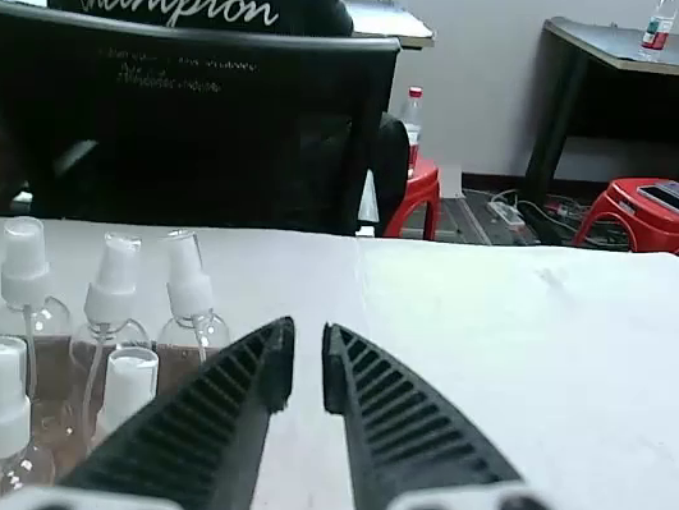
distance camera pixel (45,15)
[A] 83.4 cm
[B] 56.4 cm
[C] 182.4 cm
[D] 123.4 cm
B
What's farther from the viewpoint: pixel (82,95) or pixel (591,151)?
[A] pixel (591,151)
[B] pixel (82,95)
A
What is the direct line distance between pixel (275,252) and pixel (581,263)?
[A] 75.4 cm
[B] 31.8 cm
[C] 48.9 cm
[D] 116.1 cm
B
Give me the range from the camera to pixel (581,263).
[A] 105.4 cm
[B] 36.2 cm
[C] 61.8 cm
C
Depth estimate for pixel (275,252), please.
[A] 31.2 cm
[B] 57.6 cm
B
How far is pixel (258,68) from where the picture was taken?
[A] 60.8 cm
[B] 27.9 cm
A
